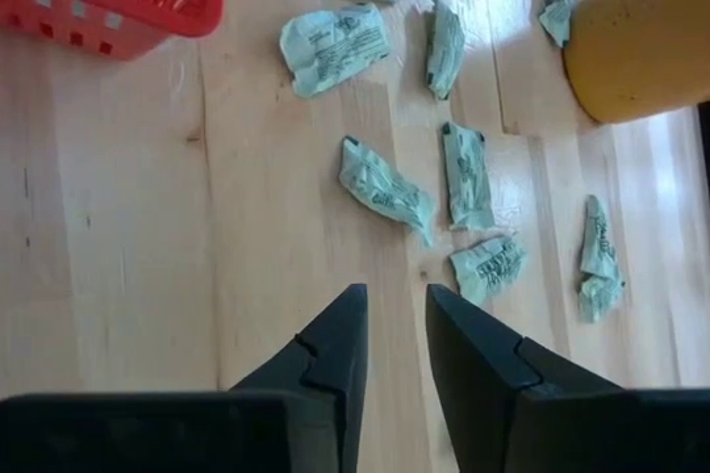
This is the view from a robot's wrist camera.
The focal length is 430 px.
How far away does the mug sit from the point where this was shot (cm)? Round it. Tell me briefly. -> About 26 cm from the camera.
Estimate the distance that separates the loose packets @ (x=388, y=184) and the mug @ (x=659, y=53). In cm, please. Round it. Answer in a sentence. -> That's roughly 20 cm.
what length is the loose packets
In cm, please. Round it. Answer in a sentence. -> That's around 6 cm.
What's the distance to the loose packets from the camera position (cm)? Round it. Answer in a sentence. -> I'd estimate 19 cm.
